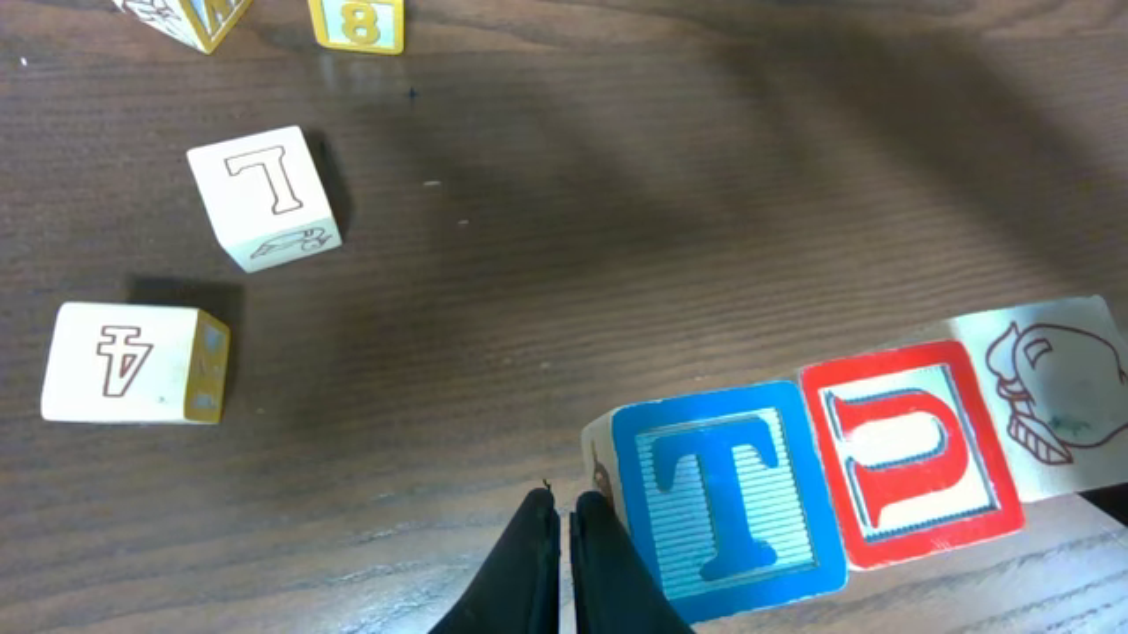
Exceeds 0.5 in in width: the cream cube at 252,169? yes
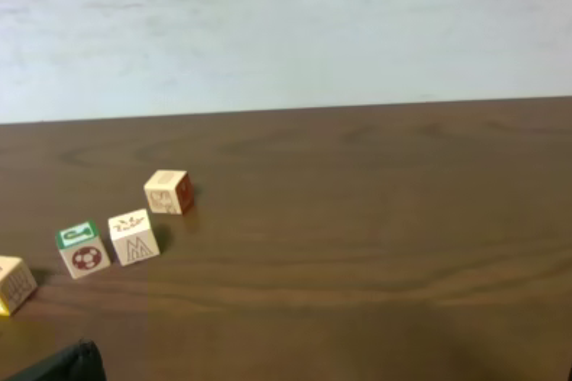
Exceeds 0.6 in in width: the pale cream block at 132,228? yes
